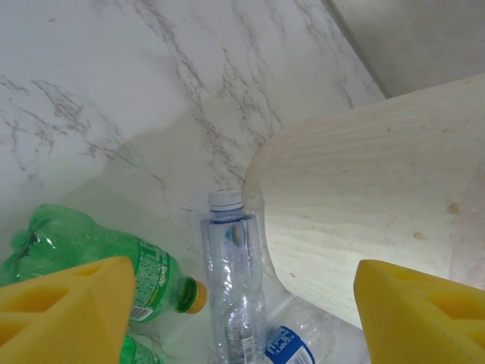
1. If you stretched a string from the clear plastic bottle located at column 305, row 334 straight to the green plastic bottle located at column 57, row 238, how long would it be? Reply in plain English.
Straight line: 35.2 cm.
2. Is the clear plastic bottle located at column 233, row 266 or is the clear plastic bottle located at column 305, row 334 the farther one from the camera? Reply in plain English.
Looks like the clear plastic bottle located at column 305, row 334.
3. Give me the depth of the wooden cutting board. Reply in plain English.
19.7 cm or so.
